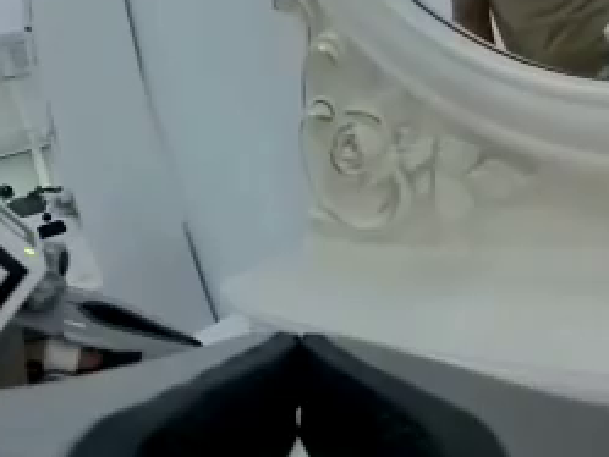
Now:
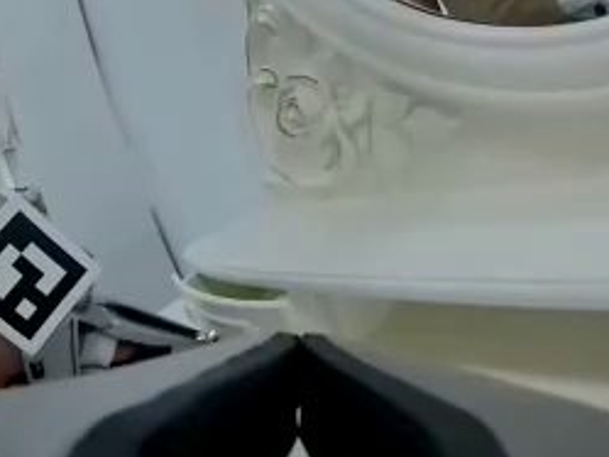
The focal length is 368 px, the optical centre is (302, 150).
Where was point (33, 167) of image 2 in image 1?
[65, 168]
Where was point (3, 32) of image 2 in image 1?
[49, 35]
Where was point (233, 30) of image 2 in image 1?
[289, 55]
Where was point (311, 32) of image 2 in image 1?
[378, 68]
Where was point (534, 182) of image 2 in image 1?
[607, 249]
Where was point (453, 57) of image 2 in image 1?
[536, 110]
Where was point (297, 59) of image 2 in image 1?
[357, 94]
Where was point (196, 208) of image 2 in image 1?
[231, 229]
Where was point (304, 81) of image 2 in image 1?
[364, 119]
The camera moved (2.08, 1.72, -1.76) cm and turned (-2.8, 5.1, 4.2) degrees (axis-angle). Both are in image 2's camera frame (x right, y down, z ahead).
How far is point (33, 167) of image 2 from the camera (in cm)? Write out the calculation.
Match in image 1: (65, 168)
Lens distortion: too large to triangulate
Estimated depth ~ 76.2 cm
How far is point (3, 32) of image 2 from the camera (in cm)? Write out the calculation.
Match in image 1: (49, 35)
Lens distortion: too large to triangulate
Estimated depth ~ 74.0 cm
